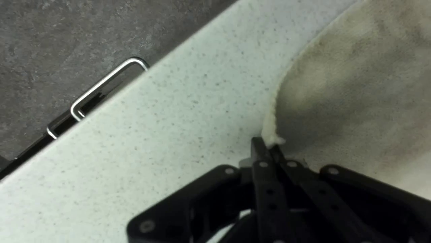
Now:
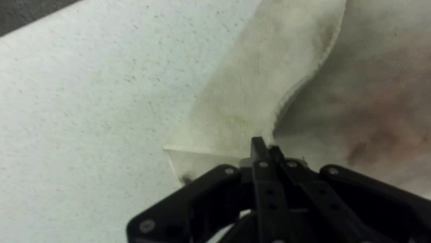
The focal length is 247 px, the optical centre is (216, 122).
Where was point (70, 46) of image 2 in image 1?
[123, 141]
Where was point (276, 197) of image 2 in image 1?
on the gripper
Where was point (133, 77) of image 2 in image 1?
[201, 155]
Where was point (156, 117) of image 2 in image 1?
hidden
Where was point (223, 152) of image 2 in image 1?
hidden
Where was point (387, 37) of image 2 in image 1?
out of view
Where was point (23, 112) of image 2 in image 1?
[82, 220]
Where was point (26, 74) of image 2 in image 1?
[78, 182]
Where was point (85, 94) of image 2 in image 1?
[148, 186]
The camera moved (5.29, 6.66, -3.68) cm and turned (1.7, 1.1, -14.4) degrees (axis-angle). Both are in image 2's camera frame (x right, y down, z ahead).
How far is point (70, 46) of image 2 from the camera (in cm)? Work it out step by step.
Same point in image 1: (123, 141)
Lens distortion: small
Corrected for the turn = (123, 141) rotated by (-1.7, -1.1, 14.4) degrees = (115, 124)
Shift in y = 124 − 46 = 78 px
Pixels from centre = 124 − 122 = 2 px
Depth = (focal length × move down − pixels from centre × move ahead) / shift = (247 × 6.66 − 2 × (-3.68)) / 78 = (1645.02 − (-7.36)) / 78 = 1652.38 / 78 = 21.2 cm
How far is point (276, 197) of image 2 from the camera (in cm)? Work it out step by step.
Same point in image 1: it moves with the camera, so can't triangulate
Depth by eye ≈ 9.4 cm
